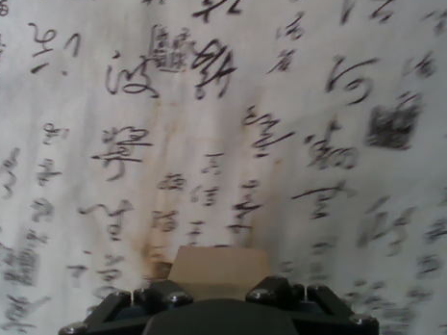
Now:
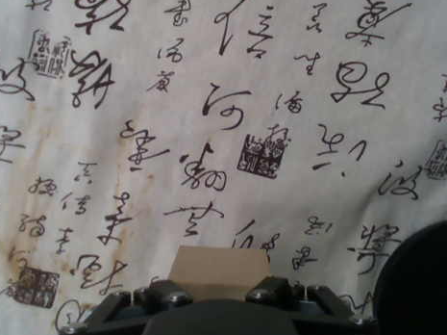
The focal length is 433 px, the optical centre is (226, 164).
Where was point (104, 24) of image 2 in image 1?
[221, 10]
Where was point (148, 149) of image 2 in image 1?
[272, 134]
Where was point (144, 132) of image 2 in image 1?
[267, 116]
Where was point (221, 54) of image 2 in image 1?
[343, 24]
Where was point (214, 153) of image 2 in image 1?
[341, 130]
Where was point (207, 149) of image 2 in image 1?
[333, 127]
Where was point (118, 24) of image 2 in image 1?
[235, 7]
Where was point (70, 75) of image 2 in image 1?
[192, 67]
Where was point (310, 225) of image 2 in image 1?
[446, 196]
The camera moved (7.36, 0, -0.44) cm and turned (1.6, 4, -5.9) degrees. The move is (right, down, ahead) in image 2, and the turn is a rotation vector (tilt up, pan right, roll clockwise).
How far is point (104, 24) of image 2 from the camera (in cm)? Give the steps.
Match in image 1: (221, 10)
Lens distortion: small
With the camera's turn undone = (221, 10) rotated by (-1.6, -4, 5.9) degrees = (206, 22)
Parallax in x = 206 - 104 = 102 px
Pixels from centre = 206 - 226 = -20 px
Depth = (focal length · move right - pixels from centre · move ahead) / parallax = (433 · 7.36 - (-20) · (-0.44)) / 102 = (3186.88 - 8.8) / 102 = 3178.08 / 102 = 31.2 cm
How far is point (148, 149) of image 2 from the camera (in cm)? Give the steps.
Match in image 1: (272, 134)
Lens distortion: small
With the camera's turn undone = (272, 134) rotated by (-1.6, -4, 5.9) degrees = (244, 150)
Parallax in x = 244 - 148 = 96 px
Pixels from centre = 244 - 226 = 18 px
Depth = (focal length · move right - pixels from centre · move ahead) / parallax = (433 · 7.36 - 18 · (-0.44)) / 96 = (3186.88 - (-7.92)) / 96 = 3194.8 / 96 = 33.3 cm
